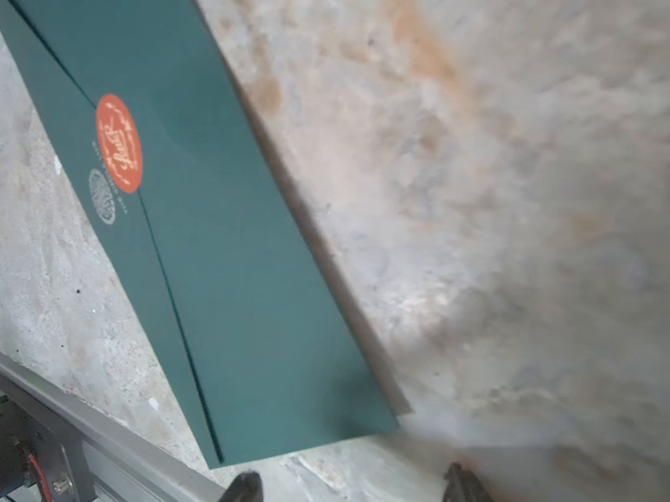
need to line the fingers up with the green envelope, which way, left or right?
left
how far do I still have to push forward to be even with the green envelope
Answer in inches. Just the number.
3.6
